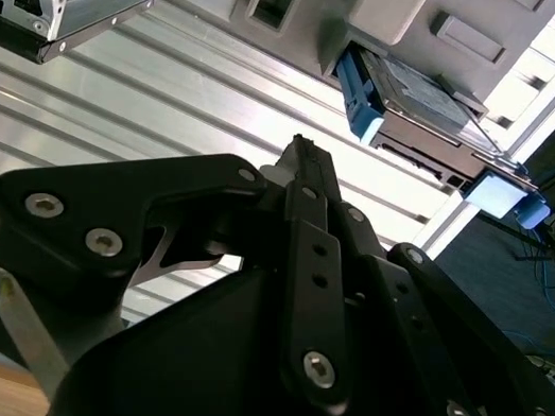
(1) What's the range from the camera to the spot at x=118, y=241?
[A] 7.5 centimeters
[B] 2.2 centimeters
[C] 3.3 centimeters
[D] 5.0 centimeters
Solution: A
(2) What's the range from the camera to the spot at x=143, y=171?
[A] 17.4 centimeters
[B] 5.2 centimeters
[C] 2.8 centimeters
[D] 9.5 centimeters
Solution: D
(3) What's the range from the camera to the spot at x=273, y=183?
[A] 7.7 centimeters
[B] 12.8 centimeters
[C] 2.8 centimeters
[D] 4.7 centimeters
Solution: B
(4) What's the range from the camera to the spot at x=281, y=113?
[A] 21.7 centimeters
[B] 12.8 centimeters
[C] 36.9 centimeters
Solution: C
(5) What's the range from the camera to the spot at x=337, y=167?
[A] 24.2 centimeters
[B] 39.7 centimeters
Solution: B
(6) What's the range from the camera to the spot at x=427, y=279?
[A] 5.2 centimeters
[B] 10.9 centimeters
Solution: B
